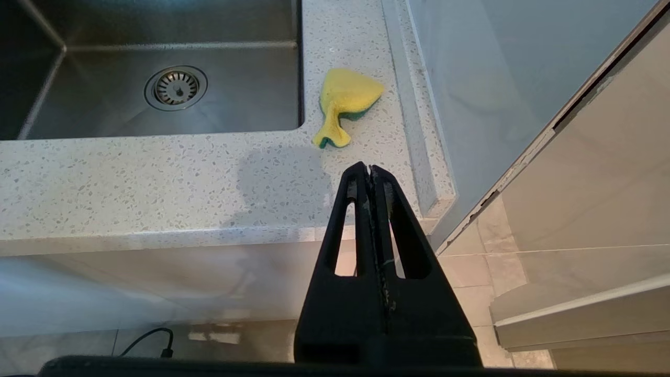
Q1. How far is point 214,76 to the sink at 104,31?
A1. Around 229mm.

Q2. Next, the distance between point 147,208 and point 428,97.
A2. Around 270mm.

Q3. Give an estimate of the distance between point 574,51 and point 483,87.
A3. Around 78mm.

